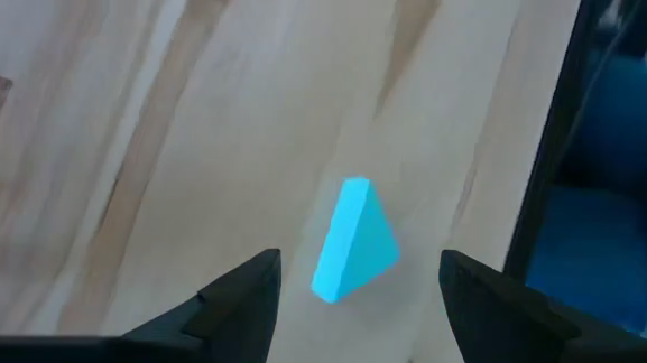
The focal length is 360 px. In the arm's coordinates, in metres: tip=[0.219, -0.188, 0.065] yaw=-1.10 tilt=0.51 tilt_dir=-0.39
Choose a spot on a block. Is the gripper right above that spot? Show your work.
Block: at (353, 242)
Spot straight below the gripper: (285, 237)
Gap right in the picture: about 0.025 m
Gap up in the picture: about 0.000 m
Picture right, in the arm's axes = (cos(yaw), sin(yaw)) = (cos(-1.10), sin(-1.10)) = (0.454, -0.891)
Picture up, in the arm's axes = (-sin(yaw), cos(yaw)) = (0.891, 0.454)
Move = gap right * picture right + gap up * picture up = 0.025 * (0.454, -0.891) + 0.000 * (0.891, 0.454) = (0.011, -0.022) m
New position = tip + move = (0.219, -0.188) + (0.011, -0.022) = (0.230, -0.210) m
Length of the move = sqrt(0.011^2 + (-0.022)^2) = 0.025 m
Lined up (within 0.02 m)? 0.025 >= 0.02, so no
